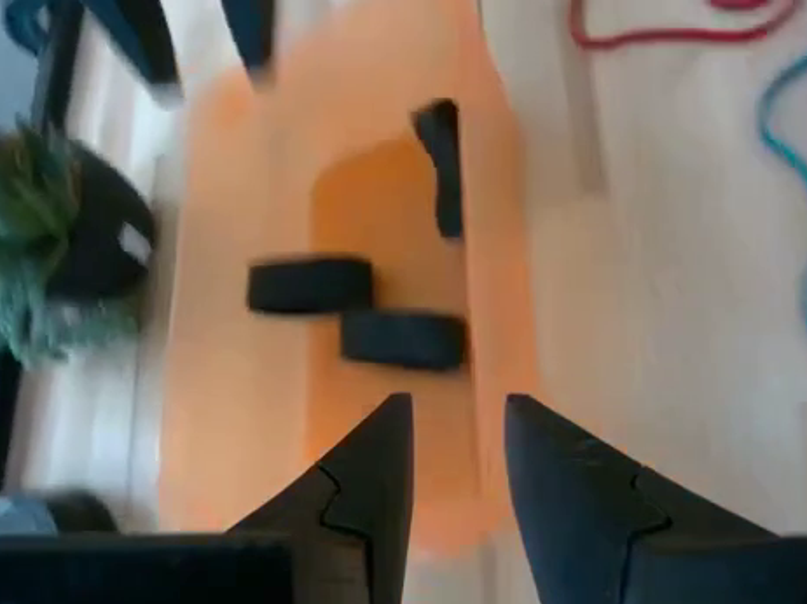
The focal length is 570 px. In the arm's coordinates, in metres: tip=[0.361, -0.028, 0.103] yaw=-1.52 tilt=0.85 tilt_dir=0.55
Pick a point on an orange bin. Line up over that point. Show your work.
Orange bin: pixel (311, 171)
Where the gripper would land: (578, 468)
Offset right in the image ≈ -0.114 m
Offset up in the image ≈ 0.150 m
Image right, in the arm's axes = (cos(yaw), sin(yaw)) = (cos(-1.52), sin(-1.52)) = (0.051, -0.999)
Image up, in the arm's axes = (-sin(yaw), cos(yaw)) = (0.999, 0.051)
Move = offset right × image right + offset up × image up = -0.114 × (0.051, -0.999) + 0.150 × (0.999, 0.051) = (0.144, 0.122) m
New position = tip + move = (0.361, -0.028) + (0.144, 0.122) = (0.505, 0.094) m
Distance to move = √(0.144² + 0.122²) = 0.189 m
Already lined up (within 0.02 m)? 0.189 ≥ 0.02, so no
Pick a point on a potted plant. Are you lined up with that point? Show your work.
Potted plant: pixel (25, 219)
Where the gripper would land: (578, 468)
Offset right in the image ≈ -0.225 m
Offset up in the image ≈ 0.118 m
Image right, in the arm's axes = (cos(yaw), sin(yaw)) = (cos(-1.52), sin(-1.52)) = (0.051, -0.999)
Image up, in the arm's axes = (-sin(yaw), cos(yaw)) = (0.999, 0.051)
Move = offset right × image right + offset up × image up = -0.225 × (0.051, -0.999) + 0.118 × (0.999, 0.051) = (0.106, 0.231) m
New position = tip + move = (0.361, -0.028) + (0.106, 0.231) = (0.467, 0.203) m
Distance to move = √(0.106² + 0.231²) = 0.254 m
Lined up (within 0.02 m)? 0.254 ≥ 0.02, so no
